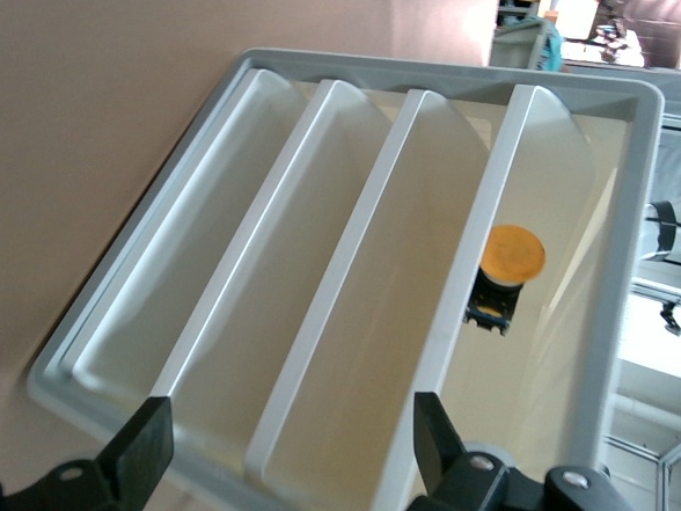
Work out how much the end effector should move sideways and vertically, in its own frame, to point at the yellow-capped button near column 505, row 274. 11.2cm right / 3.5cm up.
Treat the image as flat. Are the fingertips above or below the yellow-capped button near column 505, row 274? Below.
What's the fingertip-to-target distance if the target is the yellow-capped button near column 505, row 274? 14.6cm.
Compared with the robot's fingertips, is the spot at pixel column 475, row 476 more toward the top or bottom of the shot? Bottom.
